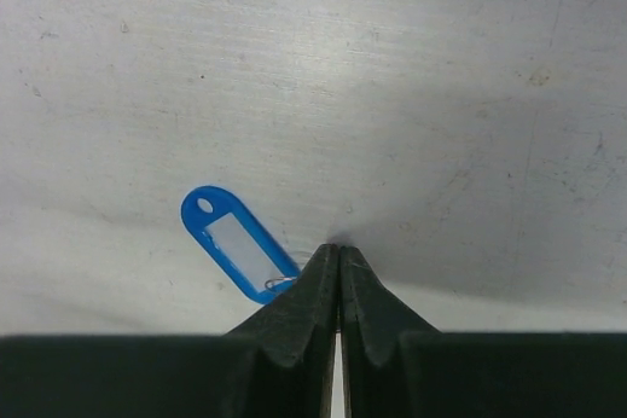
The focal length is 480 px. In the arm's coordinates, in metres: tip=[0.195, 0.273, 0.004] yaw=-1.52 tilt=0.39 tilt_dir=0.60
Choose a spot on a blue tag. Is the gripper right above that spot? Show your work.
Blue tag: at (218, 219)
Where the gripper would land: (340, 251)
Error right in the picture ≈ -0.041 m
Error up in the picture ≈ 0.007 m
Picture right, in the arm's axes = (cos(yaw), sin(yaw)) = (cos(-1.52), sin(-1.52)) = (0.051, -0.999)
Picture up, in the arm's axes = (-sin(yaw), cos(yaw)) = (0.999, 0.051)
Move = error right × picture right + error up × picture up = -0.041 × (0.051, -0.999) + 0.007 × (0.999, 0.051) = (0.005, 0.041) m
Target = tip + move = (0.195, 0.273) + (0.005, 0.041) = (0.200, 0.314) m
Length of the move = √(0.005² + 0.041²) = 0.041 m
Lined up (within 0.02 m)? 0.041 ≥ 0.02, so no
